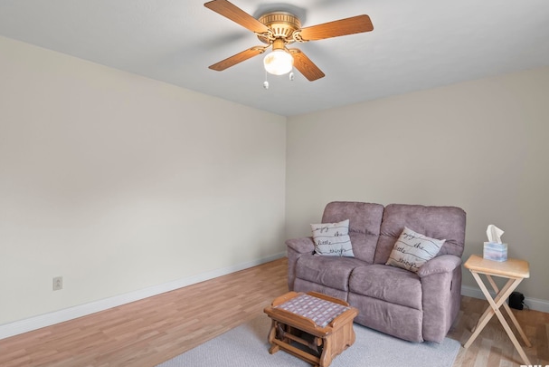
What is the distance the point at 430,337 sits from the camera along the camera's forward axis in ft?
7.38

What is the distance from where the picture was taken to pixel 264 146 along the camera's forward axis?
187 inches

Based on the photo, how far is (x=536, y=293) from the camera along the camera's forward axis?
298 centimetres

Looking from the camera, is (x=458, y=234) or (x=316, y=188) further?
(x=316, y=188)

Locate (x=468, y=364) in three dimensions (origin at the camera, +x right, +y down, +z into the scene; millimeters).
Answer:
(1352, 1258, 2059)

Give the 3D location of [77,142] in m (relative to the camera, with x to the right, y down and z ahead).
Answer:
(-1.87, -0.39, 2.82)

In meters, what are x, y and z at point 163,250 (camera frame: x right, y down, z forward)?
(-1.30, 0.78, 3.47)

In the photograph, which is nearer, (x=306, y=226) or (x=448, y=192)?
(x=448, y=192)

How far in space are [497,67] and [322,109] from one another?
86.0 inches

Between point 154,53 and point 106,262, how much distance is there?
6.84 feet

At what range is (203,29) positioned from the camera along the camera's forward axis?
2.26 m

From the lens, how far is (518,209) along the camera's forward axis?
3.08 metres

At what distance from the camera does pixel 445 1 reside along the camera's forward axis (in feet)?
6.24

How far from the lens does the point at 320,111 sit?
15.3ft

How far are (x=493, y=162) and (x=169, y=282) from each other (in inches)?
153

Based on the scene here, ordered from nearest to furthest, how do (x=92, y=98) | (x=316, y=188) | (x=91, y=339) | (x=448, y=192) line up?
1. (x=91, y=339)
2. (x=92, y=98)
3. (x=448, y=192)
4. (x=316, y=188)

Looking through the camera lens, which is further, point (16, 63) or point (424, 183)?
point (424, 183)

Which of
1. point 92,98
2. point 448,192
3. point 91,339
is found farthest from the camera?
point 448,192

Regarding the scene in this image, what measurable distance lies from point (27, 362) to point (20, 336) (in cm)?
47

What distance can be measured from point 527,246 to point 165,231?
12.8 feet

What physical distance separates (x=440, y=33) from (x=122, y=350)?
342cm

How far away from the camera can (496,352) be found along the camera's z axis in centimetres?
219

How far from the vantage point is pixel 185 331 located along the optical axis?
8.29ft
